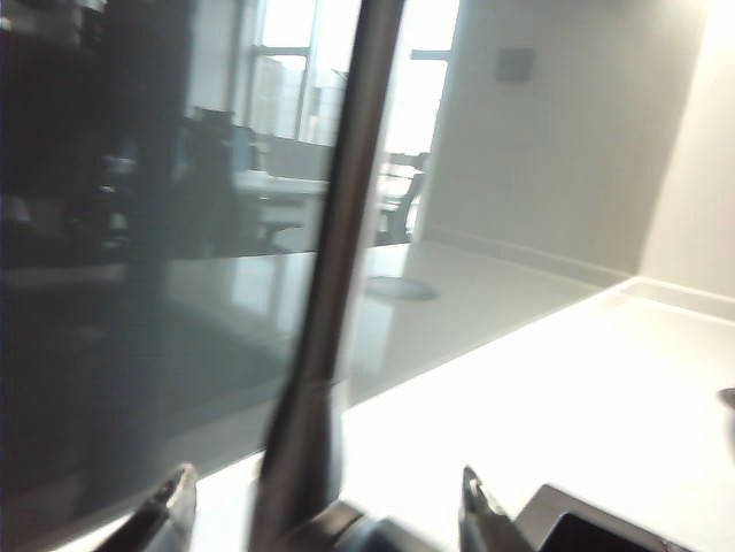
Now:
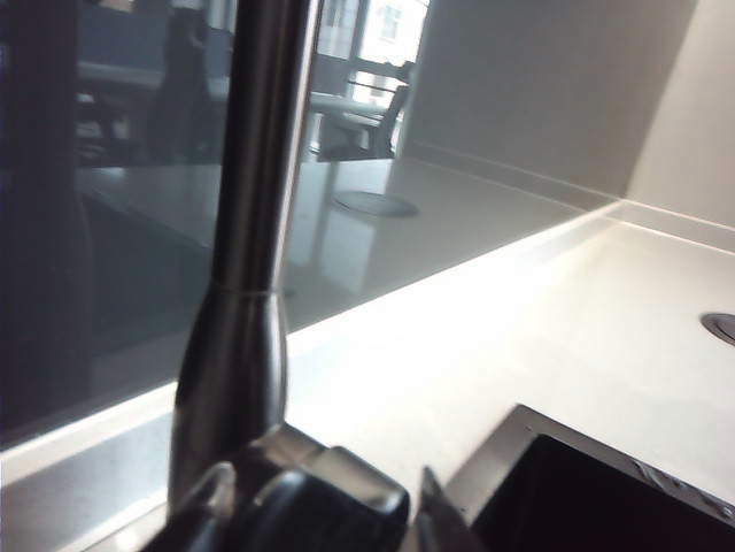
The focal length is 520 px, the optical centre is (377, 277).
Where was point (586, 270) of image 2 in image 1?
[604, 348]
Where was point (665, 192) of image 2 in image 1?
[677, 269]
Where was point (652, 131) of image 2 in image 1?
[660, 212]
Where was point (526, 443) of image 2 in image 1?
[554, 523]
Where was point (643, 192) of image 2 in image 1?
[655, 269]
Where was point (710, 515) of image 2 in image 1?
out of view
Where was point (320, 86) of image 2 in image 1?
hidden
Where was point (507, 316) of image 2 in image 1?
[529, 395]
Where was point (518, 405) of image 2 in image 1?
[545, 486]
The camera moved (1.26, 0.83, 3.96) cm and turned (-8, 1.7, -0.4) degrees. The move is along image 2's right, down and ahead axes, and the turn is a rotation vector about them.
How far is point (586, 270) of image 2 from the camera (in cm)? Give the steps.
In image 1: (604, 348)
Lens distortion: small
With the camera's turn undone = (604, 348) rotated by (8, -1.7, 0.4) degrees = (584, 276)
Disparity in y = 276 - 270 = 6 px, too small to triangulate
Estimated depth: about 81.8 cm
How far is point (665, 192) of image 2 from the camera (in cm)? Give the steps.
In image 1: (677, 269)
Lens distortion: small
With the camera's turn undone = (677, 269) rotated by (8, -1.7, 0.4) degrees = (660, 199)
Disparity in y = 199 - 192 = 7 px, too small to triangulate
Estimated depth: about 113.0 cm
